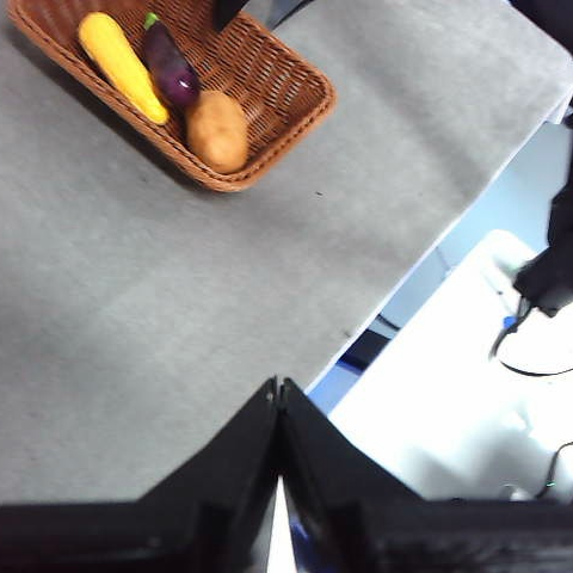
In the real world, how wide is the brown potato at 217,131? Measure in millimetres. Close to 60 millimetres.
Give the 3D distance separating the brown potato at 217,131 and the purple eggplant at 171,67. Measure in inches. Looks like 3.0 inches.
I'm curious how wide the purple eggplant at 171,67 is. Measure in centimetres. About 3.7 centimetres across.
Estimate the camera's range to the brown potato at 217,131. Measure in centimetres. I'd say 51.3 centimetres.
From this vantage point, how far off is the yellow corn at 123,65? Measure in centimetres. I'd say 52.2 centimetres.
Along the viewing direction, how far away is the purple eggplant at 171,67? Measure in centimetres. Approximately 51.7 centimetres.
